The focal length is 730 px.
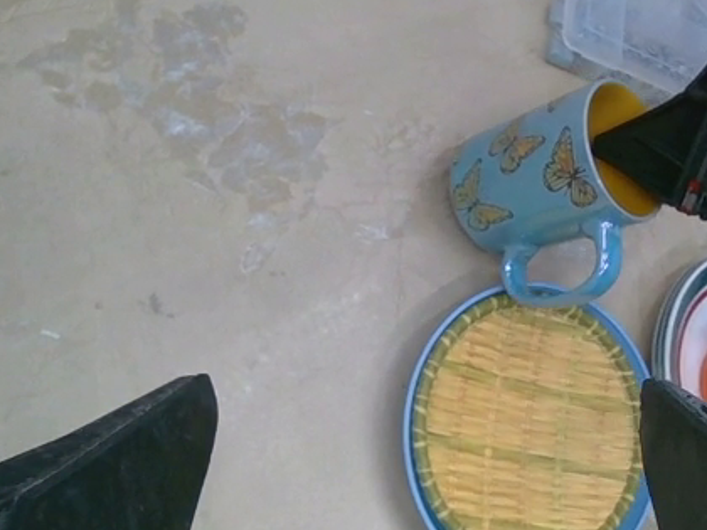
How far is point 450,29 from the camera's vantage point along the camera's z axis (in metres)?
0.530

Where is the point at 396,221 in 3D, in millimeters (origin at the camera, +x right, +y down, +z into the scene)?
(30, -29, 483)

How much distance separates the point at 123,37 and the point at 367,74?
0.152 m

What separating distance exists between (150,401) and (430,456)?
12.76 inches

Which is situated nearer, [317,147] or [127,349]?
[127,349]

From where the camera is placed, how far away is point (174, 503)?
0.429ft

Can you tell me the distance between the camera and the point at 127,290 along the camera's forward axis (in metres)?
0.419

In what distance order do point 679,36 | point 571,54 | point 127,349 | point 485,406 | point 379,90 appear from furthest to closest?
point 679,36 → point 571,54 → point 379,90 → point 485,406 → point 127,349

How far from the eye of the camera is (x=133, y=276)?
422mm

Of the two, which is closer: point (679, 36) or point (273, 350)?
point (273, 350)

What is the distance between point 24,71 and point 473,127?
281mm

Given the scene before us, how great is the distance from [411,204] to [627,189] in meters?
0.145

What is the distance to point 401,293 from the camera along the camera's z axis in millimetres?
474

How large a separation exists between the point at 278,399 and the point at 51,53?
0.232 meters

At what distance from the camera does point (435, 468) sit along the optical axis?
1.413 ft

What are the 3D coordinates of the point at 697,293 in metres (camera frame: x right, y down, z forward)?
(0.265, 0.022, 0.529)

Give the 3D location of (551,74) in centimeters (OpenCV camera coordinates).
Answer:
(15.6, -15.0, 55.6)

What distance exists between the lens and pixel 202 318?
430 mm

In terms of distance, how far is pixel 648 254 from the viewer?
0.554 metres

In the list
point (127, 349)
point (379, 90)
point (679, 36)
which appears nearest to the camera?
point (127, 349)

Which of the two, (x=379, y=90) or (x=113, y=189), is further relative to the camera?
(x=379, y=90)

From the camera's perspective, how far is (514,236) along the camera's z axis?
0.457 m

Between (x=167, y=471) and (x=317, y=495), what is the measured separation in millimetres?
318
